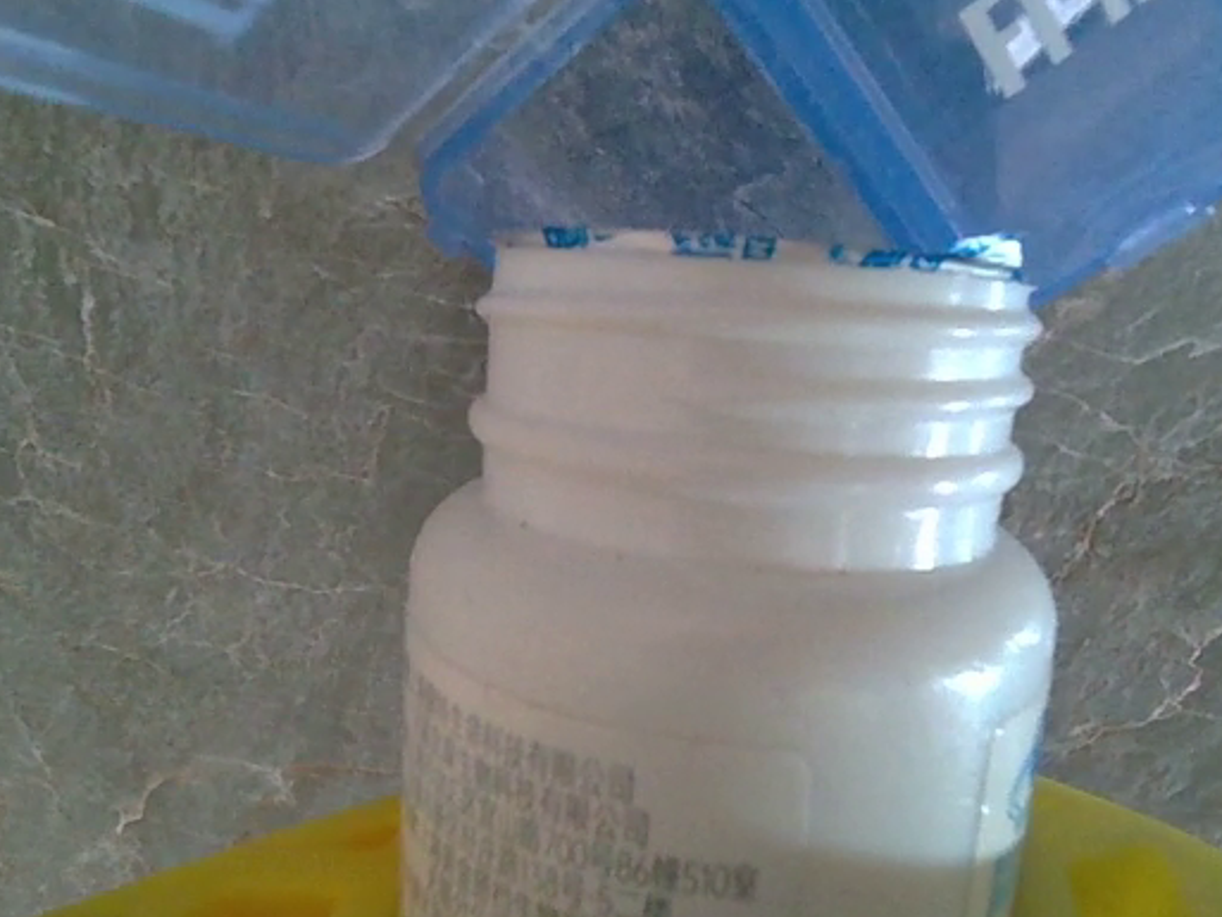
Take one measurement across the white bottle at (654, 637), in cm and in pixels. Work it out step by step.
Actual size ≈ 4.4 cm
Edges: (407, 633), (1050, 645)
Apparent size = √((1050 − 407)² + (645 − 633)²) = 643 px
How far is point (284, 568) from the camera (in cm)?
12.7
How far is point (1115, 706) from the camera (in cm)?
13.3
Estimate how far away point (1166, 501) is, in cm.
11.1
